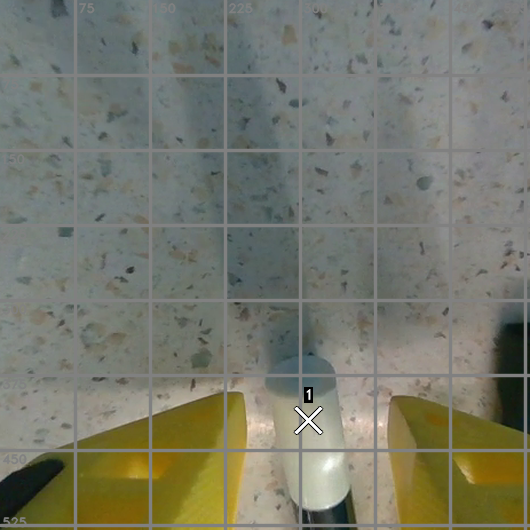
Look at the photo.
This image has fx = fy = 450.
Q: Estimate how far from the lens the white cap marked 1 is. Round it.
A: 9 centimetres.
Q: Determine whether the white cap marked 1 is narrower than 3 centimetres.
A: Yes.
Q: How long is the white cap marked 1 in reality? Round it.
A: 3 centimetres.
